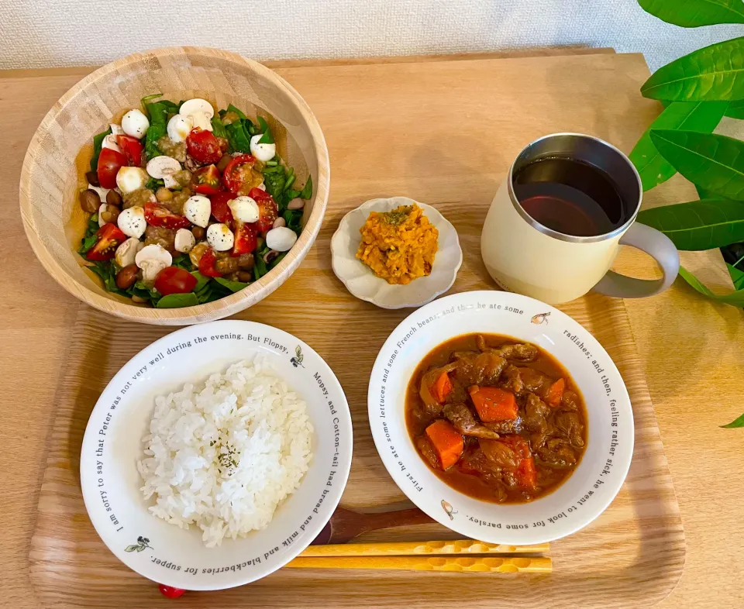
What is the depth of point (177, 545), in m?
0.39
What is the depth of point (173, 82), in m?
0.45
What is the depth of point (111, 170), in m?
0.46
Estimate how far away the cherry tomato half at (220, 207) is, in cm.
46.3
